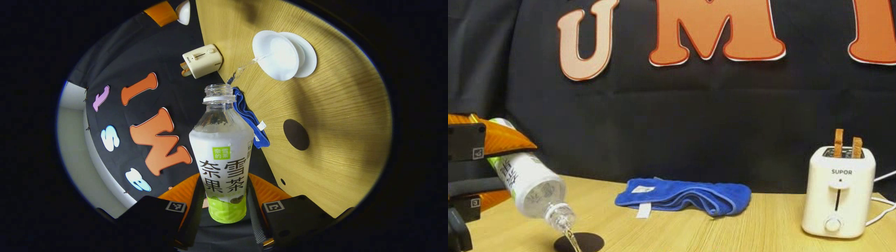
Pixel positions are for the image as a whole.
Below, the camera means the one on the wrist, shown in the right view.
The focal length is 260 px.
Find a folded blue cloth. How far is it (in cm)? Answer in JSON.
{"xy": [684, 196], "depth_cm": 60.0}
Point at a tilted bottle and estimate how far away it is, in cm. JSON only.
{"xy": [527, 180], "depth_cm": 21.2}
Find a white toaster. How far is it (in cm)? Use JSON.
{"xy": [839, 192], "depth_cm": 36.3}
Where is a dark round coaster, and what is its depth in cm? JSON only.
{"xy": [584, 241], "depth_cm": 42.1}
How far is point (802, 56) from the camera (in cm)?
52.6
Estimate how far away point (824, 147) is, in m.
0.53
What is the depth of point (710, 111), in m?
0.66
